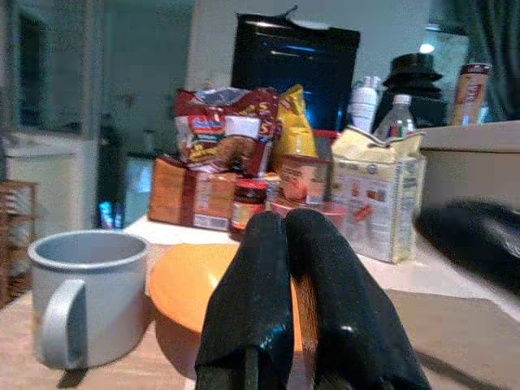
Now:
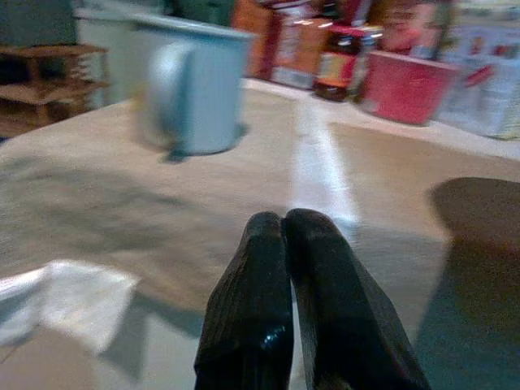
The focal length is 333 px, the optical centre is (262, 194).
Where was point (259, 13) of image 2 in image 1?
[176, 171]
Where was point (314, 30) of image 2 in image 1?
[225, 183]
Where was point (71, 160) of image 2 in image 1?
out of view
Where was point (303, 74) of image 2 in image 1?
[220, 219]
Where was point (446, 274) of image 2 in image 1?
out of view
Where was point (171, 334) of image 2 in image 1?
out of view
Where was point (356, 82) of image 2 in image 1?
hidden
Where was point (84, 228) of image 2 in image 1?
out of view
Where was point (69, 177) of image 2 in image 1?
out of view
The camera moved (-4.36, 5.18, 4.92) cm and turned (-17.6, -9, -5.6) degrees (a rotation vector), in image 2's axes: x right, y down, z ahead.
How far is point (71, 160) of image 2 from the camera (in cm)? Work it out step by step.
Same point in image 1: out of view, so can't triangulate
Depth by eye ≈ 20.3 cm
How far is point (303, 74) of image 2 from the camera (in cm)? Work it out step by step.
Same point in image 1: (220, 219)
Lens distortion: small
Without the rotation = (220, 219) rotated by (17.6, 9, 5.6) degrees = (275, 114)
Shift in y = 114 - 74 = 40 px
Pixels from centre = 114 - 194 = -80 px
Depth = (focal length * move down - pixels from centre * move ahead) / shift = (333 * 5.18 - (-80) * 4.92) / 40 = (1724.94 - (-393.6)) / 40 = 2118.54 / 40 = 53.0 cm
